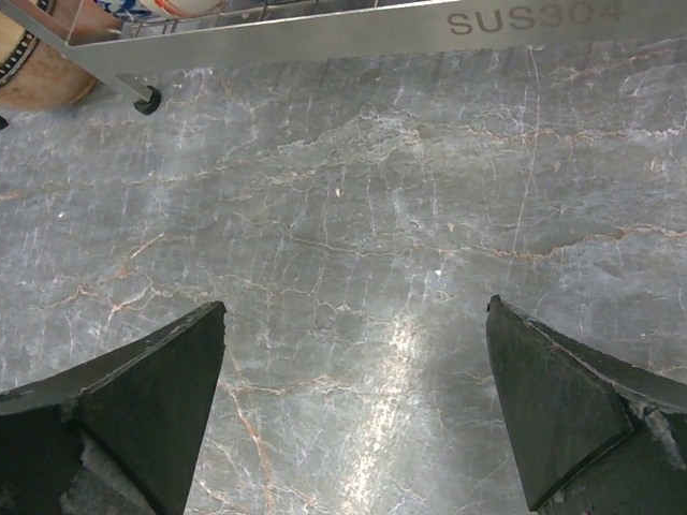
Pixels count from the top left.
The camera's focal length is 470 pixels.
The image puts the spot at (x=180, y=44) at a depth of 26.3 cm.
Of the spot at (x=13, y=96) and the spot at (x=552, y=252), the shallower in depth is the spot at (x=552, y=252).
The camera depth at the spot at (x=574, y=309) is 19.8 cm.
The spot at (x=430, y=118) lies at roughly 25.7 cm from the camera.
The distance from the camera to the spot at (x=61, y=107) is 44.6 cm.
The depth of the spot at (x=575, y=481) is 8.7 cm.
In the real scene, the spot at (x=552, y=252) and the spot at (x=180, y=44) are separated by 22.8 cm, point to point.
